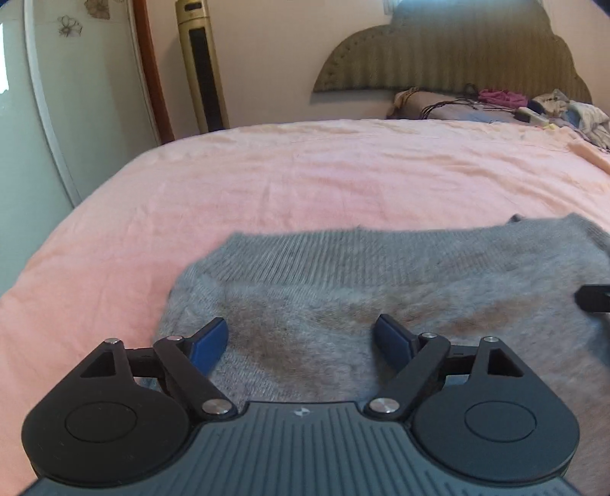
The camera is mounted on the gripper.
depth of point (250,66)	42 inches
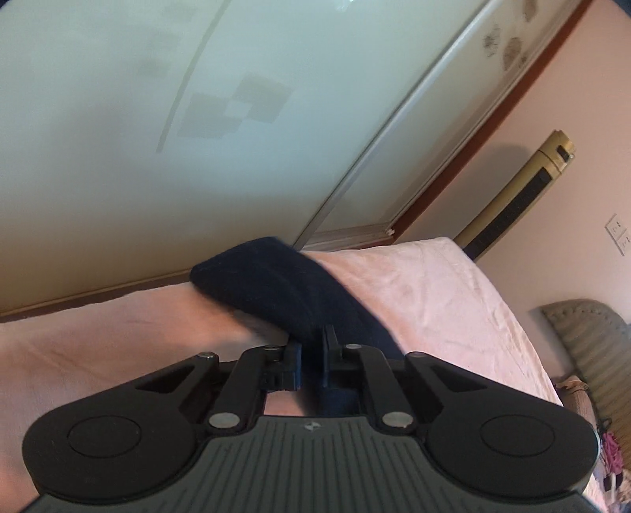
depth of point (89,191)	11 inches
